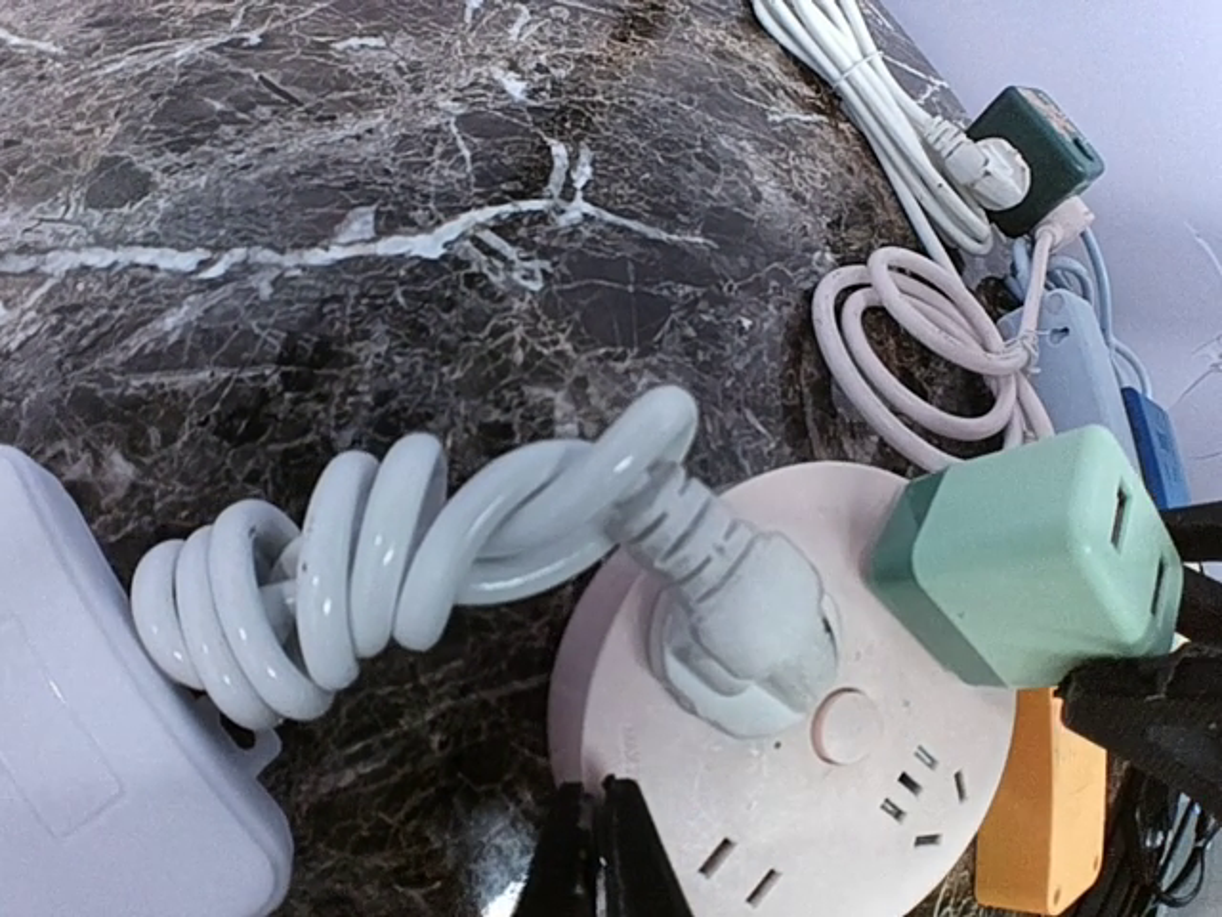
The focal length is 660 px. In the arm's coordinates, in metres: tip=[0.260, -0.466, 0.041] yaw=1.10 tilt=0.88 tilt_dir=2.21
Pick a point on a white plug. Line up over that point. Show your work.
White plug: at (734, 621)
Spot straight below the gripper: (535, 783)
Gap right in the picture ≈ 0.006 m
Gap up in the picture ≈ 0.028 m
Picture right, in the arm's axes = (cos(yaw), sin(yaw)) = (cos(1.10), sin(1.10)) = (0.454, 0.891)
Picture up, in the arm's axes = (-sin(yaw), cos(yaw)) = (-0.891, 0.454)
Move = gap right × picture right + gap up × picture up = 0.006 × (0.454, 0.891) + 0.028 × (-0.891, 0.454) = (-0.022, 0.018) m
Goal = tip + move = (0.260, -0.466) + (-0.022, 0.018) = (0.238, -0.448) m
Length of the move = √((-0.022)² + 0.018²) = 0.028 m
Lined up to begin with (within 0.02 m)? 0.028 ≥ 0.02, so no
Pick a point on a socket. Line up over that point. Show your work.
Socket: at (841, 812)
Spot straight below the gripper: (535, 783)
Gap right in the picture ≈ 0.044 m
Gap up in the picture ≈ -0.007 m
Picture right, in the arm's axes = (cos(yaw), sin(yaw)) = (cos(1.10), sin(1.10)) = (0.454, 0.891)
Picture up, in the arm's axes = (-sin(yaw), cos(yaw)) = (-0.891, 0.454)
Move = gap right × picture right + gap up × picture up = 0.044 × (0.454, 0.891) + (-0.007) × (-0.891, 0.454) = (0.026, 0.036) m
Goal = tip + move = (0.260, -0.466) + (0.026, 0.036) = (0.286, -0.430) m
Length of the move = √(0.026² + 0.036²) = 0.044 m
Lined up to begin with (within 0.02 m)? 0.044 ≥ 0.02, so no
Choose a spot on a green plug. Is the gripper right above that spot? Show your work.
Green plug: at (1024, 554)
Spot straight below the gripper: (535, 783)
Gap right in the picture ≈ 0.040 m
Gap up in the picture ≈ 0.032 m
Picture right, in the arm's axes = (cos(yaw), sin(yaw)) = (cos(1.10), sin(1.10)) = (0.454, 0.891)
Picture up, in the arm's axes = (-sin(yaw), cos(yaw)) = (-0.891, 0.454)
Move = gap right × picture right + gap up × picture up = 0.040 × (0.454, 0.891) + 0.032 × (-0.891, 0.454) = (-0.010, 0.050) m
Goal = tip + move = (0.260, -0.466) + (-0.010, 0.050) = (0.250, -0.416) m
Length of the move = √((-0.010)² + 0.050²) = 0.051 m
Lined up (within 0.02 m)? 0.051 ≥ 0.02, so no
